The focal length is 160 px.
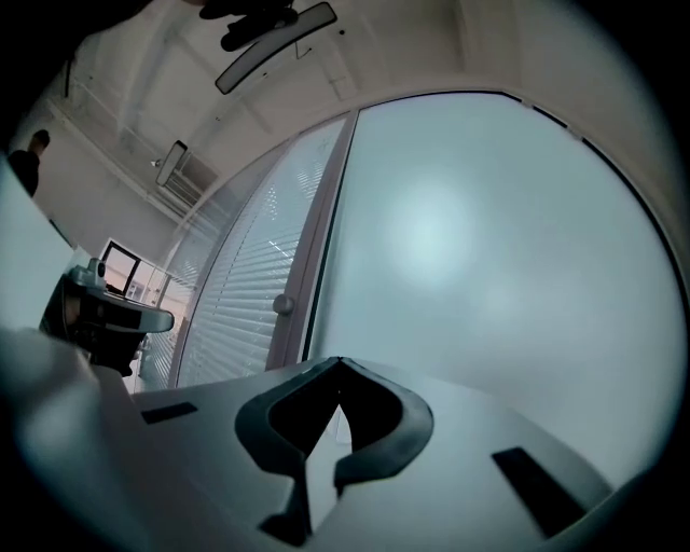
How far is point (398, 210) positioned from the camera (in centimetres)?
27.7

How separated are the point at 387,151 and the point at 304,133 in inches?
32.05

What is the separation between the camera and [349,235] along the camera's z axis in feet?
0.952

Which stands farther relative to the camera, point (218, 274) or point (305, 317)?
point (218, 274)

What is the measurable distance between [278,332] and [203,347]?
27.4 cm

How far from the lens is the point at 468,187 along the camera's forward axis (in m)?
0.239

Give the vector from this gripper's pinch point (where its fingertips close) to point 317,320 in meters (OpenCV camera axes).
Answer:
(-0.033, 0.014, 0.134)

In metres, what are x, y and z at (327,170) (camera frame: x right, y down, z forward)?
(-0.045, -0.285, 0.391)

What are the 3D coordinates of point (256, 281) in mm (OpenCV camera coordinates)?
(-181, 10, 310)

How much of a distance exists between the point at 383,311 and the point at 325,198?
0.853 feet

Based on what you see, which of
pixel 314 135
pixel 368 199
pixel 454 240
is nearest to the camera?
pixel 454 240

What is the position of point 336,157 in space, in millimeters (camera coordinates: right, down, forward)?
(-21, -345, 410)

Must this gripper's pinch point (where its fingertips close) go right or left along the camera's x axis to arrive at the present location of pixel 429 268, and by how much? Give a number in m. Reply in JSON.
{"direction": "right", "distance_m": 0.127}

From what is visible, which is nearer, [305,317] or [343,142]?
[305,317]

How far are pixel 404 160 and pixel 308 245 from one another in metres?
0.320

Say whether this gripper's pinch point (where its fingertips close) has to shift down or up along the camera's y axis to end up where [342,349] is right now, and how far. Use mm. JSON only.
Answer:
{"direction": "down", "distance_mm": 46}

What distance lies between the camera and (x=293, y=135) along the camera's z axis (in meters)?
0.881

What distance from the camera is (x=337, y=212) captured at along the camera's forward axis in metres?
0.323

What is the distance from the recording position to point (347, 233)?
29.4cm

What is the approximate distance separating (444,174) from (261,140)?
2822 mm

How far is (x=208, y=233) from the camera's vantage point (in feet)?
2.171

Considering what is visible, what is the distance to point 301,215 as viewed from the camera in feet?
1.142

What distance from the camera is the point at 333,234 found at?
0.301 meters

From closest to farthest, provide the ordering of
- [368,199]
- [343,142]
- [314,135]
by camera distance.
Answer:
[368,199] → [343,142] → [314,135]

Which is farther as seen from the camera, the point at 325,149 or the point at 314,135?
the point at 314,135

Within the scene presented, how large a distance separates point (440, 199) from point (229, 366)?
0.496m

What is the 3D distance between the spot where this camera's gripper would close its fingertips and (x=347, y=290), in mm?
144
